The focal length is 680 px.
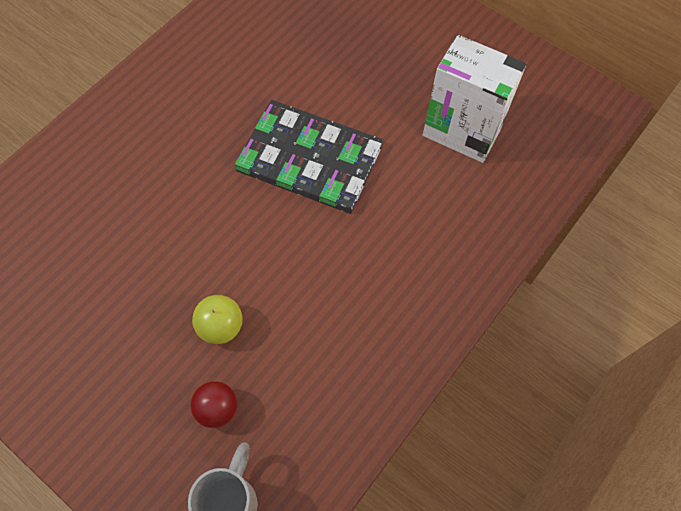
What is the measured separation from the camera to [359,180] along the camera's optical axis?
0.986m

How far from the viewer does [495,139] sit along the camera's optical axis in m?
1.020

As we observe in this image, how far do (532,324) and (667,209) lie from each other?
578 millimetres

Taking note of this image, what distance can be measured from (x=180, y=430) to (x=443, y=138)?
1.820 feet

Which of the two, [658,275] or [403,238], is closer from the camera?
[403,238]

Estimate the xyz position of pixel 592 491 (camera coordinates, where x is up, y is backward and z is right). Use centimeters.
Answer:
(-42.0, -121.1, 44.8)

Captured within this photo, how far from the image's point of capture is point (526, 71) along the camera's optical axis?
109.0cm

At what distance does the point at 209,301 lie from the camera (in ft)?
2.852

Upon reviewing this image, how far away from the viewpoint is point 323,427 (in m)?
0.862

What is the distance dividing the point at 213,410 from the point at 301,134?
429 mm

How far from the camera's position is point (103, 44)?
2.276 meters

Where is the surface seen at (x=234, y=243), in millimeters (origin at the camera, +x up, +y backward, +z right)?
(17, -964, -150)

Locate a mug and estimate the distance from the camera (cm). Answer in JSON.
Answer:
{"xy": [225, 487], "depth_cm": 82.8}

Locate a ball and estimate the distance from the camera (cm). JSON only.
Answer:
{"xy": [214, 404], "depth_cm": 81.6}

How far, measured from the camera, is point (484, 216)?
0.985 meters

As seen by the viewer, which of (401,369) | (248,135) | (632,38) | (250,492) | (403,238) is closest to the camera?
(250,492)

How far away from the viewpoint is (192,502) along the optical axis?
756mm

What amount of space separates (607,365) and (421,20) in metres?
1.159

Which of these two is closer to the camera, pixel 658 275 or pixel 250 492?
pixel 250 492

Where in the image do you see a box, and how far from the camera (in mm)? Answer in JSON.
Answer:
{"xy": [472, 97], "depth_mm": 909}

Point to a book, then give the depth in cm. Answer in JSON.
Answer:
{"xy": [310, 156], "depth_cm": 100.2}
